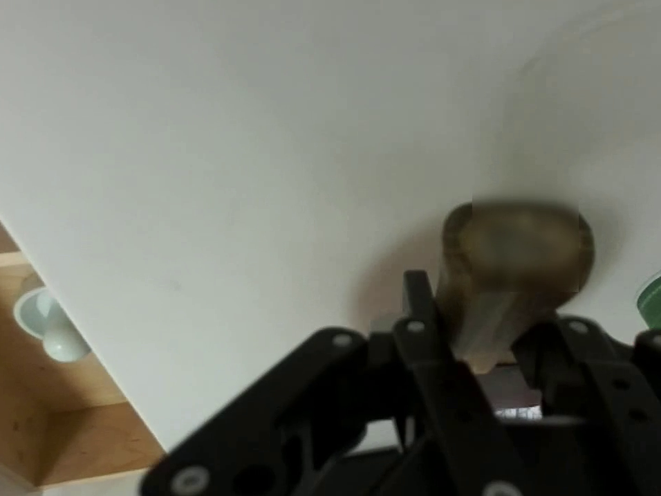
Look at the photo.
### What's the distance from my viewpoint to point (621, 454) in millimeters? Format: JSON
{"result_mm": 75}

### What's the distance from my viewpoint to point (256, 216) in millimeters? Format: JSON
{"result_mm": 249}

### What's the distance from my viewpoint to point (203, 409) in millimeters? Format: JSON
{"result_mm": 383}

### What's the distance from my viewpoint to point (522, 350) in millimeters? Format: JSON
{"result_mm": 142}

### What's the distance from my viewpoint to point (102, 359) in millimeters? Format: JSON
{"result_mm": 319}

